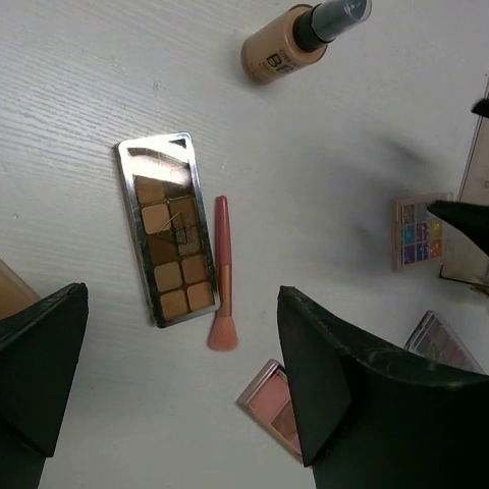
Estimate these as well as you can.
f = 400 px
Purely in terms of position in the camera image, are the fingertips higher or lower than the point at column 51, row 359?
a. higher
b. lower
a
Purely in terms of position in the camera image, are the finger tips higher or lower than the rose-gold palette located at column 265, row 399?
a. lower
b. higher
b
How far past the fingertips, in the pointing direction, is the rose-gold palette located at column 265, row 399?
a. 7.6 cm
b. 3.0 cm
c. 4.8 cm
b
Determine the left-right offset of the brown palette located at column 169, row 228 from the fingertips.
1.3 cm left.
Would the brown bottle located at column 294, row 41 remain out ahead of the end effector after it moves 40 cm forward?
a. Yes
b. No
b
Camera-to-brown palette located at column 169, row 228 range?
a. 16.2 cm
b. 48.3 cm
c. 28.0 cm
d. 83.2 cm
c
